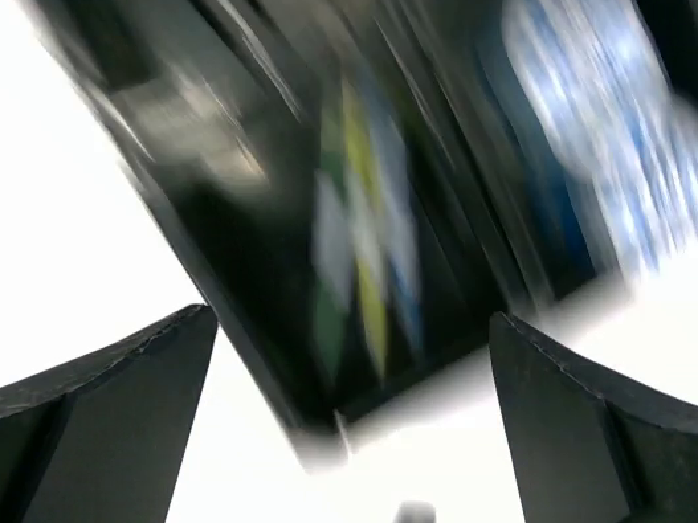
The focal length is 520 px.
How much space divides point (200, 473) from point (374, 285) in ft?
0.497

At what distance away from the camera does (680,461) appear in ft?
0.184

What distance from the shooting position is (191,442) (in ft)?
0.991

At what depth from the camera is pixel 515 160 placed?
215 mm

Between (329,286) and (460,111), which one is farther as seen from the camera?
(329,286)

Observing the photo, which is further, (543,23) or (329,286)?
(329,286)

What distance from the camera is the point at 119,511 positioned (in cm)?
9.9

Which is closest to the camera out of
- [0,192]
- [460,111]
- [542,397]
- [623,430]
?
[623,430]

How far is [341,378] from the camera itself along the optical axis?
0.291m

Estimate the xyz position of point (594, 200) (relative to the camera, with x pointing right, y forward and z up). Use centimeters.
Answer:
(10.8, 22.4, 2.7)

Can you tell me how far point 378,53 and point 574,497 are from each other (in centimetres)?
16.8

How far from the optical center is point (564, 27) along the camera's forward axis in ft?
0.674

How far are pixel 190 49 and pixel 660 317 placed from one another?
30.7 centimetres

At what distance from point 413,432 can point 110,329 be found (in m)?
0.184

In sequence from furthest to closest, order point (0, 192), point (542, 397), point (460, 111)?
1. point (0, 192)
2. point (460, 111)
3. point (542, 397)

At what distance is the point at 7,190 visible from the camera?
0.263 metres

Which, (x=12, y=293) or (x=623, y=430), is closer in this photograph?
(x=623, y=430)

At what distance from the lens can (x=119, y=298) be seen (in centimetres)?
28.0

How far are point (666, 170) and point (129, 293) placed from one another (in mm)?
270

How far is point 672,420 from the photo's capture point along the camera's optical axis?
0.229 ft

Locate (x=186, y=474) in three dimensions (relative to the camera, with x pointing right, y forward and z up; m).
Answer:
(-0.095, 0.306, -0.125)

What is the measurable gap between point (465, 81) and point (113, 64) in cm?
13.0

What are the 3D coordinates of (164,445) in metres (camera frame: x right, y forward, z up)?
(-0.042, 0.119, -0.042)
